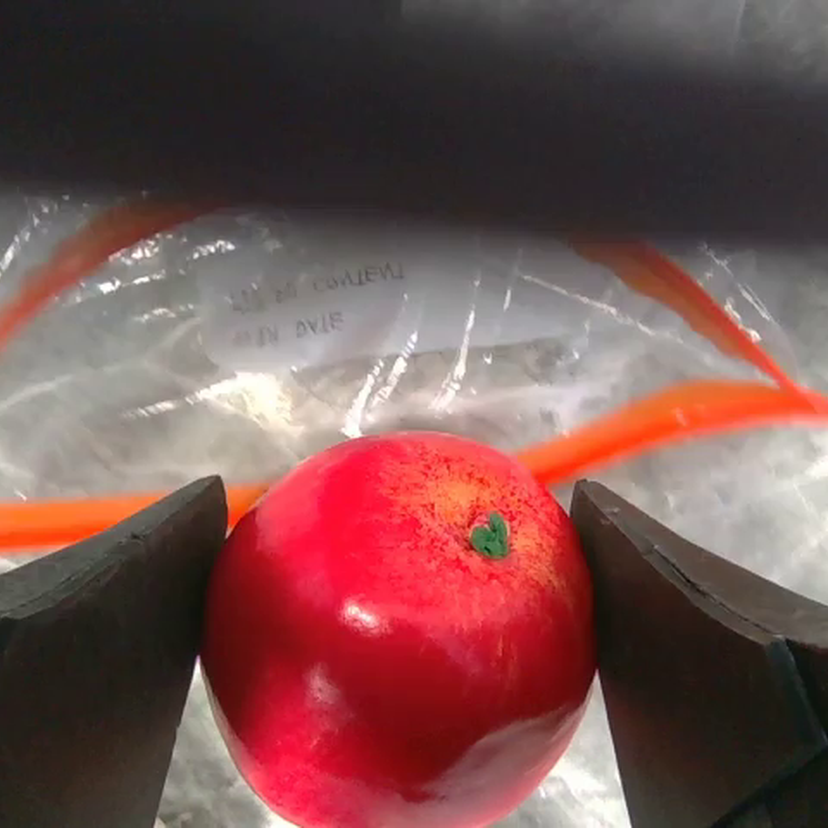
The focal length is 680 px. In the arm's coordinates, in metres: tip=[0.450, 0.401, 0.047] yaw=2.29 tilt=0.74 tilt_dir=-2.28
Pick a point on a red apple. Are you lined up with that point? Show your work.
Red apple: pixel (399, 656)
Spot straight below the gripper: (396, 494)
Gap right in the picture: about 0.010 m
Gap up in the picture: about -0.008 m
Picture right, in the arm's axes = (cos(yaw), sin(yaw)) = (cos(2.29), sin(2.29)) = (-0.659, 0.752)
Picture up, in the arm's axes = (-sin(yaw), cos(yaw)) = (-0.752, -0.659)
Move = gap right * picture right + gap up * picture up = 0.010 * (-0.659, 0.752) + (-0.008) * (-0.752, -0.659) = (-0.001, 0.013) m
New position = tip + move = (0.450, 0.401) + (-0.001, 0.013) = (0.449, 0.414) m
Distance to move = sqrt((-0.001)^2 + 0.013^2) = 0.013 m
Lined up (within 0.02 m)? 0.013 < 0.02, so yes
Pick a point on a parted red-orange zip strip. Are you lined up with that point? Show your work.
Parted red-orange zip strip: pixel (683, 414)
Spot straight below the gripper: (396, 494)
Gap right in the picture: about 0.066 m
Gap up in the picture: about 0.015 m
Picture right, in the arm's axes = (cos(yaw), sin(yaw)) = (cos(2.29), sin(2.29)) = (-0.659, 0.752)
Picture up, in the arm's axes = (-sin(yaw), cos(yaw)) = (-0.752, -0.659)
Move = gap right * picture right + gap up * picture up = 0.066 * (-0.659, 0.752) + 0.015 * (-0.752, -0.659) = (-0.055, 0.040) m
New position = tip + move = (0.450, 0.401) + (-0.055, 0.040) = (0.395, 0.441) m
Distance to move = sqrt((-0.055)^2 + 0.040^2) = 0.068 m
Lined up (within 0.02 m)? 0.068 >= 0.02, so no
